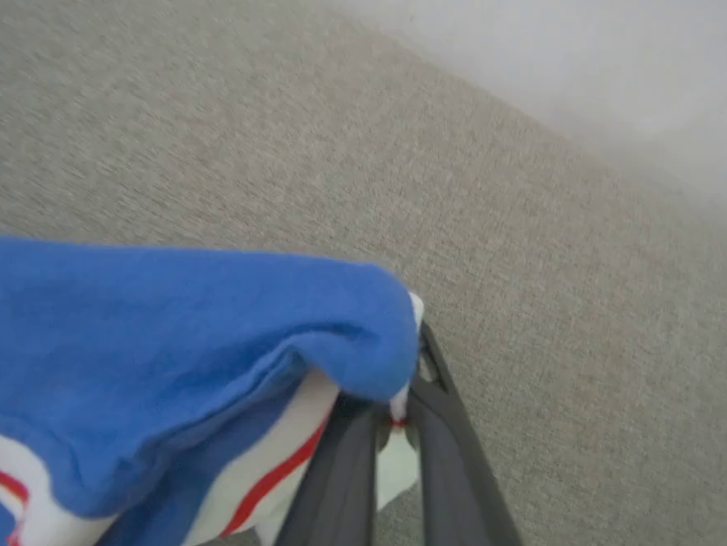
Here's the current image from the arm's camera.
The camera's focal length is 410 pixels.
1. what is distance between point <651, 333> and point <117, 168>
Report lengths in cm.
approximately 25.8 centimeters
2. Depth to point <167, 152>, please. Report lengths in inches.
approximately 7.0 inches
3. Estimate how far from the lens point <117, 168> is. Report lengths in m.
approximately 0.172 meters
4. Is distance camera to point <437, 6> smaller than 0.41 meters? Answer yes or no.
yes
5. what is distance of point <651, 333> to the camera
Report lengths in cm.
approximately 19.4 centimeters
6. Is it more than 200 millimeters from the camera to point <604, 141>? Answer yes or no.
yes
